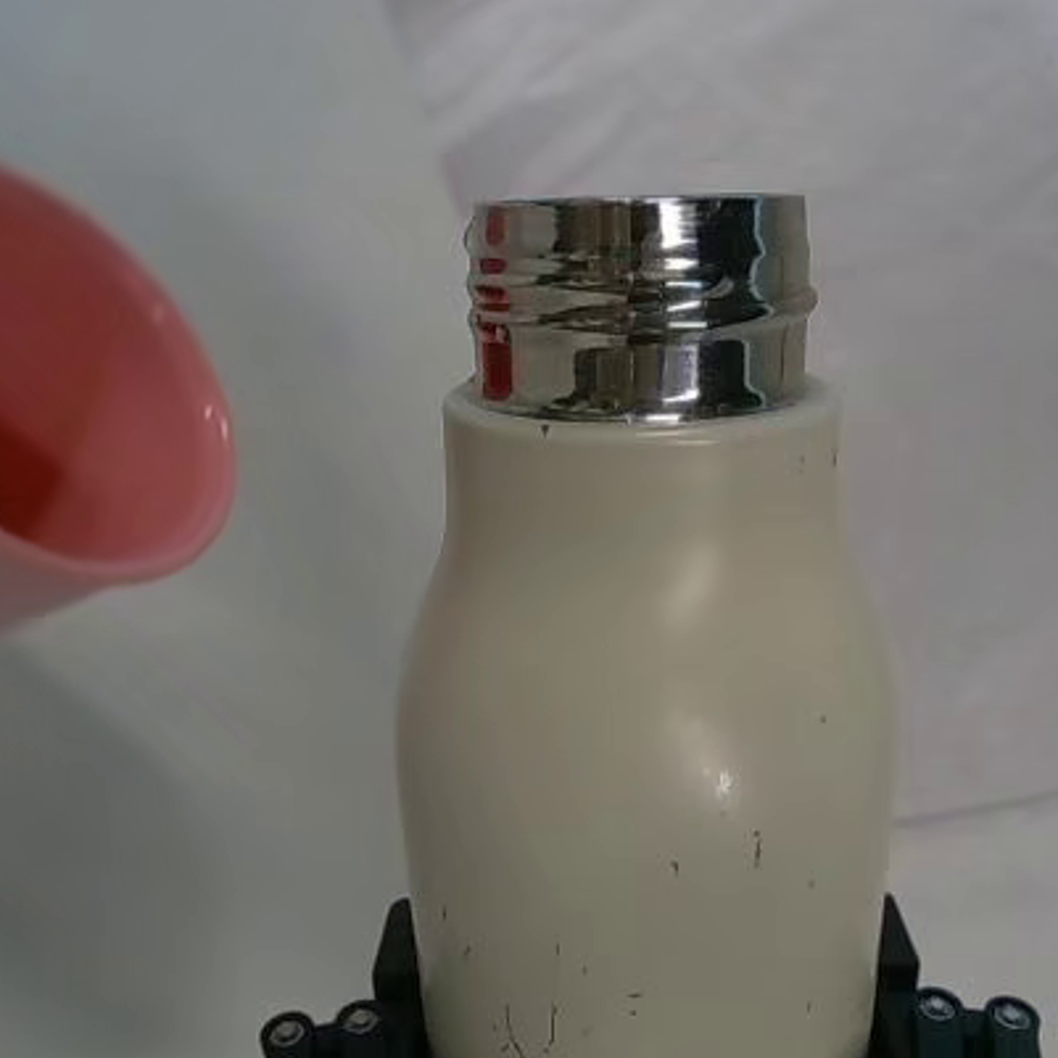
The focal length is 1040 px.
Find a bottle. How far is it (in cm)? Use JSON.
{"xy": [650, 700], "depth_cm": 11.5}
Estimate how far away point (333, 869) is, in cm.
27.5
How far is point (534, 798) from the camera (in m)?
0.119
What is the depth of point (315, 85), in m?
0.451
